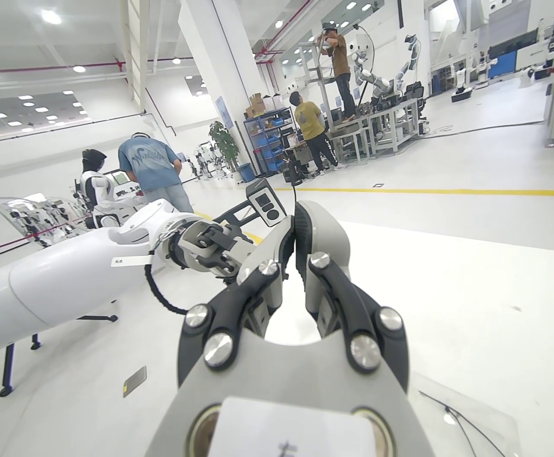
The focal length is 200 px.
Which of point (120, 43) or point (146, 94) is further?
point (146, 94)

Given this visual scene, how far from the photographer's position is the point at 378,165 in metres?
3.426

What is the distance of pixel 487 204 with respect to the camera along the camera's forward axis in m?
1.633

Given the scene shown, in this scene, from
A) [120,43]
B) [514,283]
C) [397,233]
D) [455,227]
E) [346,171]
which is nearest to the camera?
[514,283]

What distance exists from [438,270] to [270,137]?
5.075m

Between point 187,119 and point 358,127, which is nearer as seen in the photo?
point 358,127

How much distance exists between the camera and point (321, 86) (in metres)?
4.082

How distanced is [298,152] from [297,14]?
467.6cm

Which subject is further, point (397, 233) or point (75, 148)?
point (75, 148)

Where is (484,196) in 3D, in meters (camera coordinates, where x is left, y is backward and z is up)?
(-1.727, -1.750, 0.158)

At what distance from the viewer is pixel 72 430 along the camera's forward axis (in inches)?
40.91

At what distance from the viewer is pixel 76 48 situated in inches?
179.94

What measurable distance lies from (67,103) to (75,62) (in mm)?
1091

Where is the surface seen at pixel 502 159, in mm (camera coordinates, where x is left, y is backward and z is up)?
(-2386, -2206, 620)

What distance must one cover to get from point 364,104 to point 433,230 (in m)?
3.155

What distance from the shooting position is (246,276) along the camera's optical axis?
8.4 centimetres

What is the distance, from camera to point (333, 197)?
9.425 feet

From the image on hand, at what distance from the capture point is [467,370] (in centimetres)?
27.3

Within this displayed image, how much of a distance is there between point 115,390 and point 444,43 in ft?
26.021

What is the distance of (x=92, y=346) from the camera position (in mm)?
1621

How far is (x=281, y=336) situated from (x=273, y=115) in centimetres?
528.9

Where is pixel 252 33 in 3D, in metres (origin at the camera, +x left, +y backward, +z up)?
(1.210, -5.632, 5.271)

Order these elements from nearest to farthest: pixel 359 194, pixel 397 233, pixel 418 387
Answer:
pixel 418 387
pixel 397 233
pixel 359 194
